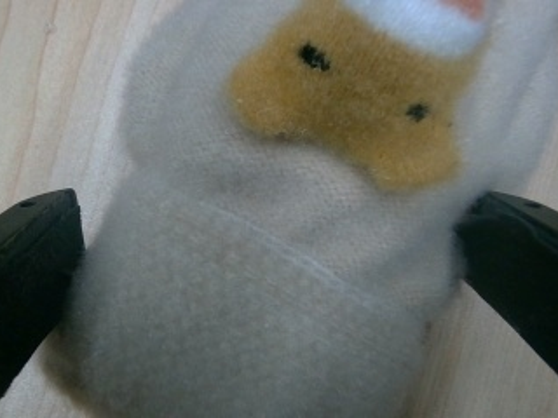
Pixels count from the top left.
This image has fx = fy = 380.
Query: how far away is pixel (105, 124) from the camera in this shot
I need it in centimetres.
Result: 11.2
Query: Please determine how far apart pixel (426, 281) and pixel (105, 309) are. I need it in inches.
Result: 2.2
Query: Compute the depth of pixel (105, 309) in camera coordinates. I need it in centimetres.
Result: 6.1
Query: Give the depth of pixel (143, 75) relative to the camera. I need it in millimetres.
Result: 114
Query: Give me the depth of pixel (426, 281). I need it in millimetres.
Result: 70
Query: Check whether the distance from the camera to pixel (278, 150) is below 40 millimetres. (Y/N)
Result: N.
